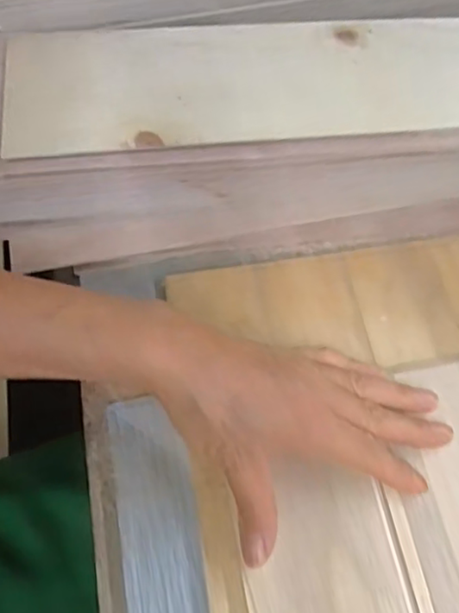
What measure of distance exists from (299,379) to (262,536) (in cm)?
8.1

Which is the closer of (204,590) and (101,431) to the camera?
(204,590)

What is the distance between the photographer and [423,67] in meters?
0.366

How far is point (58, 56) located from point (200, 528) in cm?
28.9

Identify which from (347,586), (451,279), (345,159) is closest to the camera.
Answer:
(347,586)

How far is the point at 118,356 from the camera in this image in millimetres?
320

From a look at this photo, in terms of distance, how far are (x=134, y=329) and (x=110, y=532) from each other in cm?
12.6

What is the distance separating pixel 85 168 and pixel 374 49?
193 millimetres

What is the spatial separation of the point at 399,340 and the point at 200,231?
149mm

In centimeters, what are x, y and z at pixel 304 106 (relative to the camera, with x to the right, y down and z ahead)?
(4.3, -11.6, 34.7)

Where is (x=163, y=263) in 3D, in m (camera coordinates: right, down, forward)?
(-0.046, -0.031, 0.434)

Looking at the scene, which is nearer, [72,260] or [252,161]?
[252,161]

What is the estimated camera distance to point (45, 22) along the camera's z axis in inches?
14.43

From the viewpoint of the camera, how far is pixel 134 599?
1.147 feet

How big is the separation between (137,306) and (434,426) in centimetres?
18.4

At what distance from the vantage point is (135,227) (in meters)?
0.396

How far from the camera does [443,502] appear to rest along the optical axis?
35.4 cm

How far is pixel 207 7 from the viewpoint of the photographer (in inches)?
15.48

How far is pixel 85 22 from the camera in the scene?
0.378 meters

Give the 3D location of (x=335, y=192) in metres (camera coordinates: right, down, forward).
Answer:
(0.069, -0.075, 0.395)

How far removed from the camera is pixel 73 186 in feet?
1.165

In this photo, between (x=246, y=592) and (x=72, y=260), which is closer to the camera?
(x=246, y=592)

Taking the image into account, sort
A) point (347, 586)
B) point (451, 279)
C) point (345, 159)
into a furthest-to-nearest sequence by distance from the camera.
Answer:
point (451, 279), point (345, 159), point (347, 586)
